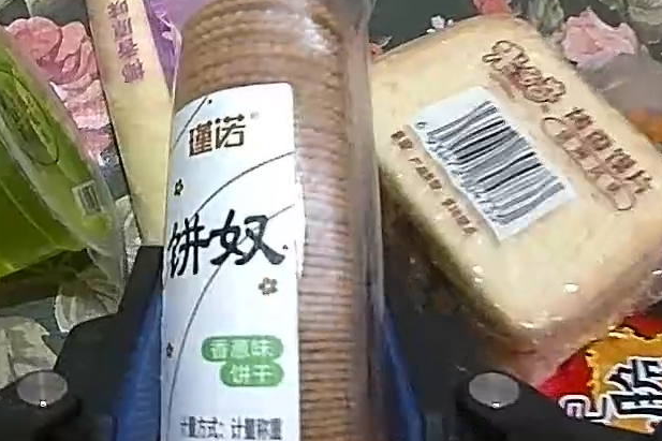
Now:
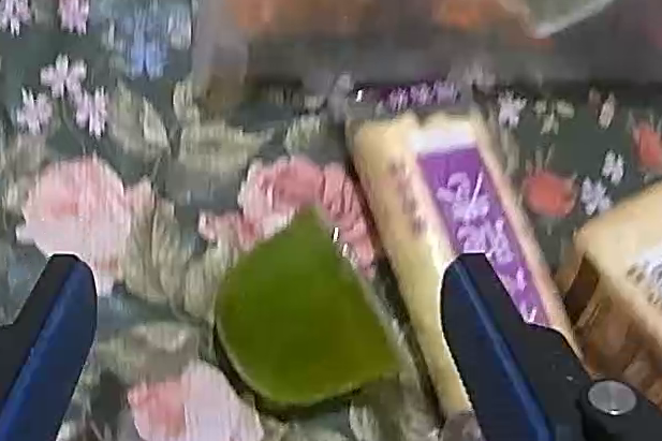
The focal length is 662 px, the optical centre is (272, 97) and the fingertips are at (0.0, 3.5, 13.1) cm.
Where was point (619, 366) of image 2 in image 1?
[402, 269]
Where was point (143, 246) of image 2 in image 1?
out of view
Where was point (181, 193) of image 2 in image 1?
out of view
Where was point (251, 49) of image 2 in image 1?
out of view
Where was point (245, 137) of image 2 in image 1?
out of view
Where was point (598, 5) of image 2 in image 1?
out of view
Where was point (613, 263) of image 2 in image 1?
[379, 127]
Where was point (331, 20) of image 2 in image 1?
out of view
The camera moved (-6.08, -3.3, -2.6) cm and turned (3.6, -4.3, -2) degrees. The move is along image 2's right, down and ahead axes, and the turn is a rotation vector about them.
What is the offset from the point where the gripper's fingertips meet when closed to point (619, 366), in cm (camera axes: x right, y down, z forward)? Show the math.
Same point in image 1: (402, 269)
Lens distortion: too large to triangulate
Depth ≈ 15.7 cm
Right of the camera ≈ 9.8 cm
Down from the camera ≈ 7.6 cm
From the fingertips = (right, down, depth) - fingertips = (9.8, 7.6, 15.7) - (0.0, 3.5, 13.1) = (9.8, 4.1, 2.6) cm
Would closing now pinch that exact spot? no
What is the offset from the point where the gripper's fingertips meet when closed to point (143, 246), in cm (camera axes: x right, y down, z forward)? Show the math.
Same point in image 1: out of view, so can't triangulate
Depth ≈ 18.6 cm
Right of the camera = (x - centre x) * depth / focal length = (143 - 272) * 18.6 / 662 = -3.6 cm
Down from the camera = (y - centre y) * depth / focal length = (246 - 97) * 18.6 / 662 = 4.2 cm
From the fingertips = (right, down, depth) - fingertips = (-3.6, 4.2, 18.6) - (0.0, 3.5, 13.1) = (-3.6, 0.7, 5.5) cm
Would closing now pinch that exact spot? no
